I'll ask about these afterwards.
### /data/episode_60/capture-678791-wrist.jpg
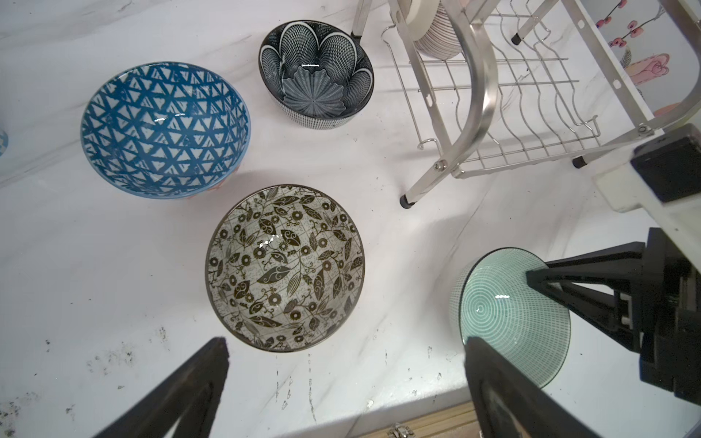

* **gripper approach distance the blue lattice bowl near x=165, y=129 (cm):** 18.4
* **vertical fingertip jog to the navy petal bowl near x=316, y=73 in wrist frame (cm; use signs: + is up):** 9.5
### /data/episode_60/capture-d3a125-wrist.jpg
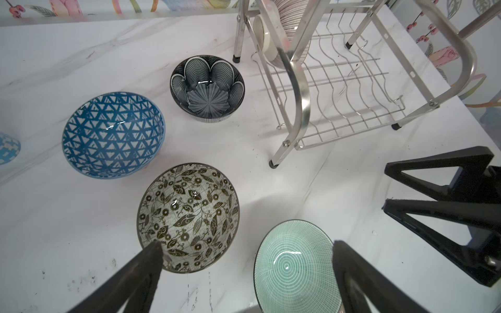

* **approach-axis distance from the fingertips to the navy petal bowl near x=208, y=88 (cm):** 27.7
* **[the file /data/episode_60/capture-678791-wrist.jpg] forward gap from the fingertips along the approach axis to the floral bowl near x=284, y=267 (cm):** 12.4
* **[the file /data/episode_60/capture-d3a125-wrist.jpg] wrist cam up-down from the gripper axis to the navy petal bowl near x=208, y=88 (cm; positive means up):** 4.1
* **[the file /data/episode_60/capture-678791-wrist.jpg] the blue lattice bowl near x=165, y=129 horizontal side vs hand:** left
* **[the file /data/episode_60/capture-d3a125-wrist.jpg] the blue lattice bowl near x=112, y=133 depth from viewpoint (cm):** 26.8
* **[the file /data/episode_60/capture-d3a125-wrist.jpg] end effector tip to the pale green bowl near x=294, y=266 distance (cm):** 20.9
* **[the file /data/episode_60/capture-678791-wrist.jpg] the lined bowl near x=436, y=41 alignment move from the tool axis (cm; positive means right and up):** (9.7, 12.2)
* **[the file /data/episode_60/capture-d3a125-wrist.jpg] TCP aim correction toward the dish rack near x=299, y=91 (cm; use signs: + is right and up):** (5.7, 5.7)
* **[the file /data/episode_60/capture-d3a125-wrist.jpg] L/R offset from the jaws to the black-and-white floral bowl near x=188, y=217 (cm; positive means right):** -8.3
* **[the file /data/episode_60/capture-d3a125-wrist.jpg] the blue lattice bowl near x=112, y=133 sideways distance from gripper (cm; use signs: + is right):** -20.3
